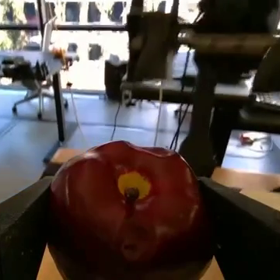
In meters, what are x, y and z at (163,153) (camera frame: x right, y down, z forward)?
(0.008, 0.005, 0.099)

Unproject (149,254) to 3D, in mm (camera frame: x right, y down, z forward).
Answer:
(3, 35, 78)

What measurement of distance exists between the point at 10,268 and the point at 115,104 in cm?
323.2

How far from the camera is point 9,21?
3.097 meters

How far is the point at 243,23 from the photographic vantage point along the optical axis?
0.233 m

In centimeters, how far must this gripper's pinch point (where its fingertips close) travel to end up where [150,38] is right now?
17.3

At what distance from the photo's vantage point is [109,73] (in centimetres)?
321.2

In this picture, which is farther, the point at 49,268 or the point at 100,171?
the point at 49,268

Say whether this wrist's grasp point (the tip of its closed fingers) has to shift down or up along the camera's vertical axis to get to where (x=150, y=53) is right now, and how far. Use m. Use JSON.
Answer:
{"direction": "up", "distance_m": 0.102}

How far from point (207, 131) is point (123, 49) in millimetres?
2953

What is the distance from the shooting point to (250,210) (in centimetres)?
7.9

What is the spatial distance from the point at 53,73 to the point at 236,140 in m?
1.784

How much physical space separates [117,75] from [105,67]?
0.615 feet

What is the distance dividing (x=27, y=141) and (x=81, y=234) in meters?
2.588

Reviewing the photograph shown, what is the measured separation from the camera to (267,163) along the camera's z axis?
7.460 ft

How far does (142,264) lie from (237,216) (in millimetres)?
32

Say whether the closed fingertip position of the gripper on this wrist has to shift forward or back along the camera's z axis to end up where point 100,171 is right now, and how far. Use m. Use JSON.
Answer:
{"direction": "back", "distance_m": 0.023}

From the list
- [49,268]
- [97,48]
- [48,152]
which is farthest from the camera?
[97,48]

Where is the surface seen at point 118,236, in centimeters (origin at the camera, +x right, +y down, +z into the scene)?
(-0.7, 3.0, 7.8)

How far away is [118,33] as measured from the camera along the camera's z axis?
3.155 m

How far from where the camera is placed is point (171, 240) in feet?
0.265

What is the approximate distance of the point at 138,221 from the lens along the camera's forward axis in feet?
0.264

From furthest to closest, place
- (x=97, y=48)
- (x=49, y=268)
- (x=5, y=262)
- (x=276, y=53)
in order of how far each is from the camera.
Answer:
(x=97, y=48)
(x=49, y=268)
(x=276, y=53)
(x=5, y=262)

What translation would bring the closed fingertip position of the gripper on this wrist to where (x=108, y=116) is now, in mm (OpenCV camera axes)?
(-372, -299, 2842)

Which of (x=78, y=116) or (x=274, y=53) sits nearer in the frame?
(x=274, y=53)

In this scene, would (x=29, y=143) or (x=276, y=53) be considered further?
(x=29, y=143)

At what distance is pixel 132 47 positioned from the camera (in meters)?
0.242
